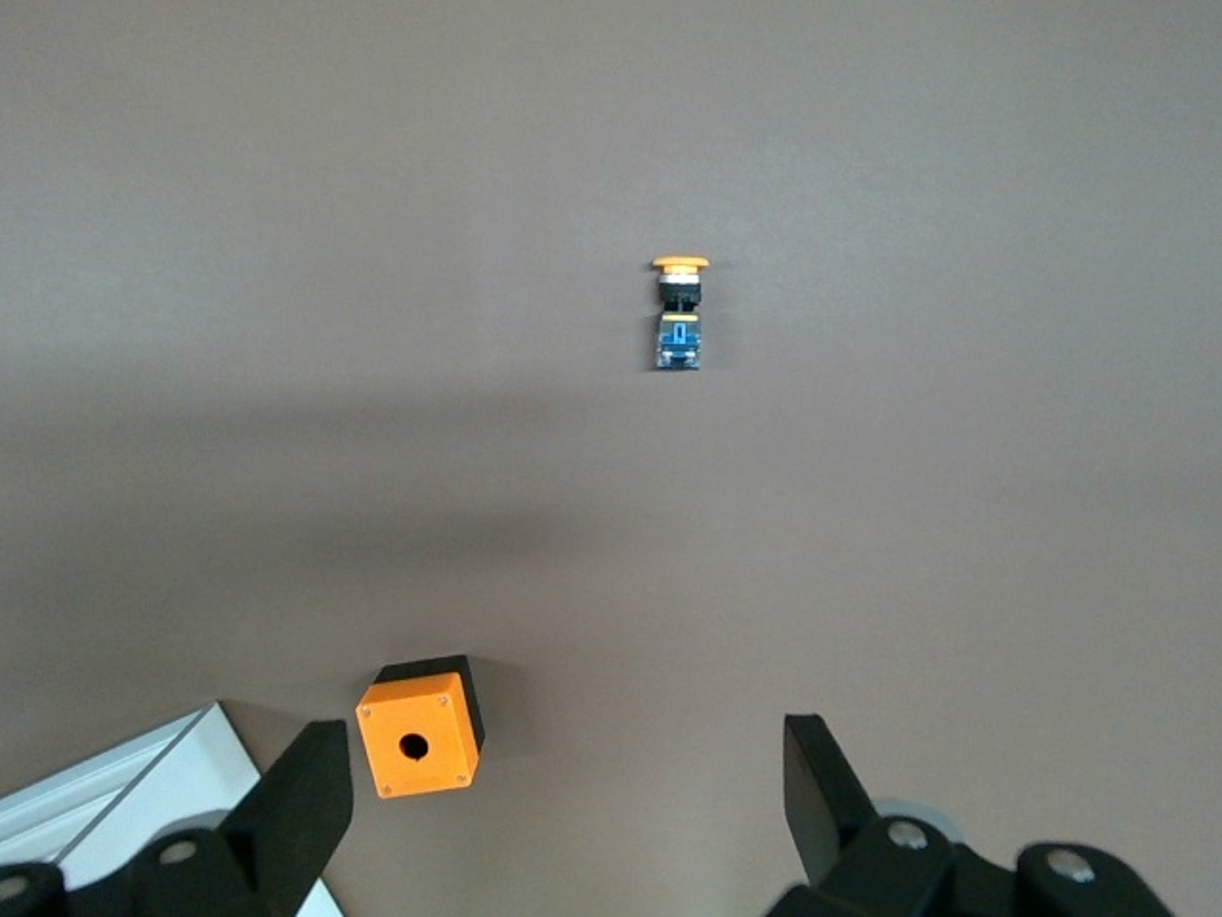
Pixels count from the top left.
Do you know how wide the cabinet at [415, 726] is? Report lengths in cm.
Around 9 centimetres across.
